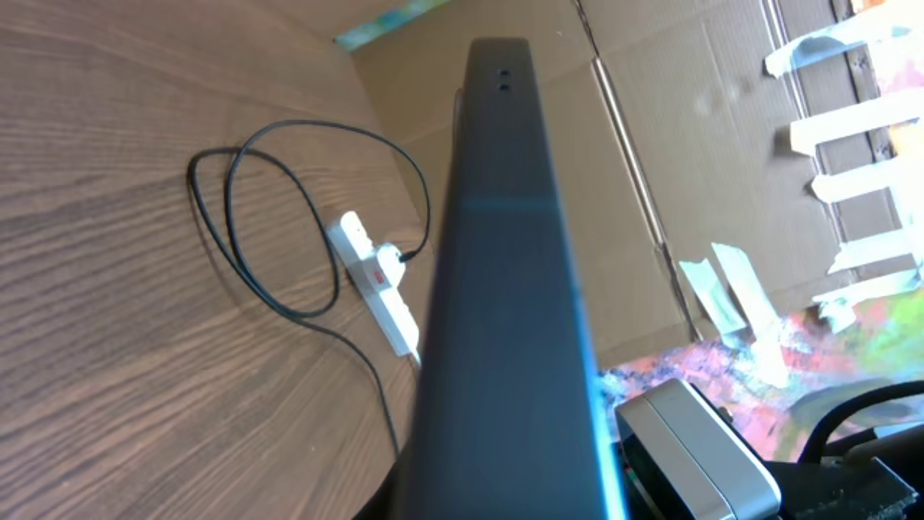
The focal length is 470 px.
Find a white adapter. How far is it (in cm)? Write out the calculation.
Pixel: (373, 265)
Endpoints: (365, 298), (402, 276)
Apparent size = √((402 - 365)² + (298 - 276)²) = 43 px
Actual size ≈ 5.7 cm
Depth = focal length × actual size / apparent size = 470 × 5.7 / 43 = 62.3 cm
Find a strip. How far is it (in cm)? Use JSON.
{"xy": [892, 109], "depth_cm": 83.2}
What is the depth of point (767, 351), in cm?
96.0
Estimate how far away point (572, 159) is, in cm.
92.8
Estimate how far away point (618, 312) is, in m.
0.982
